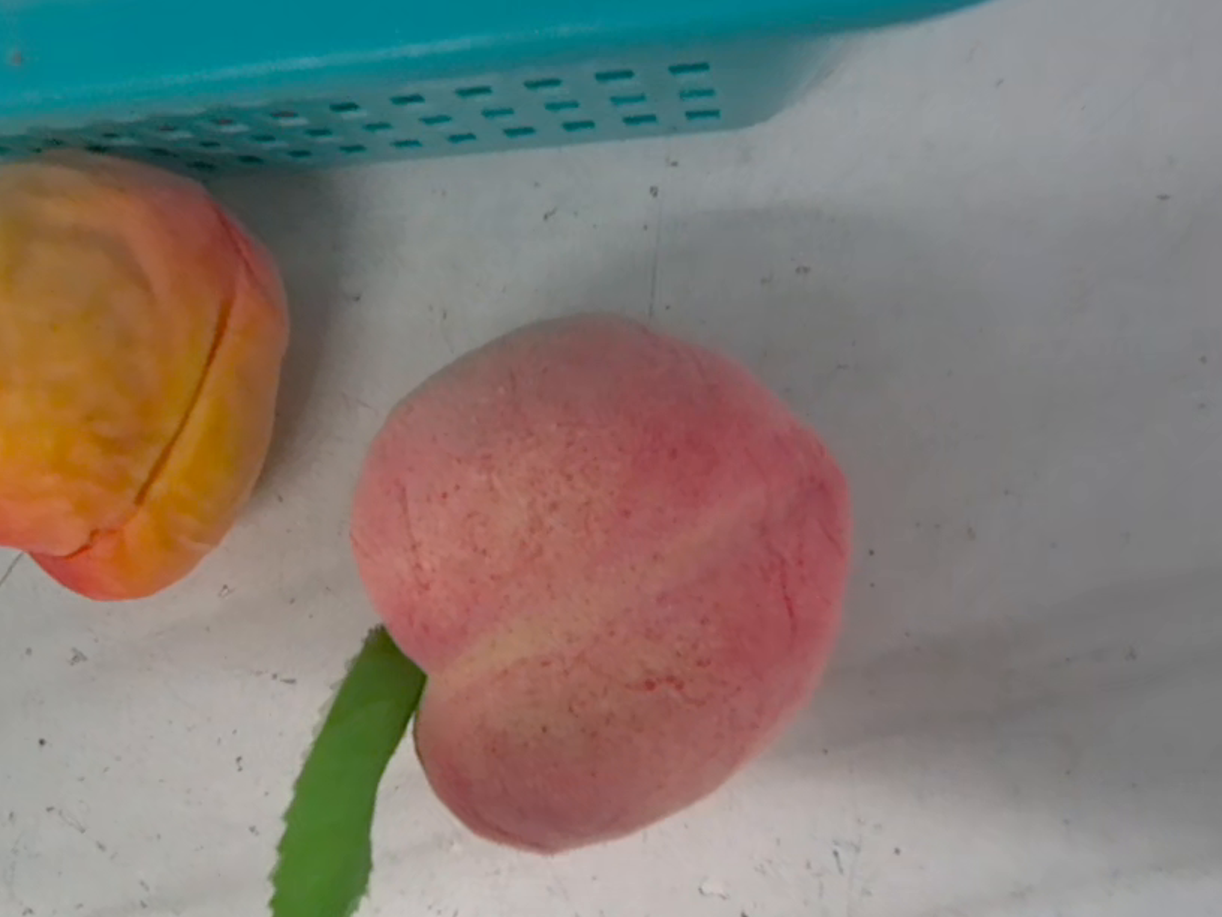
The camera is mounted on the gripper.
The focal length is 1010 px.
Prompt: Reading the image from right to left, which do you come to first, the reddish peach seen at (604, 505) or the green leaf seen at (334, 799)?
Response: the reddish peach

Prompt: With x set to the reddish peach's center column, would img[:, :x] contain the green leaf's center?
Response: yes

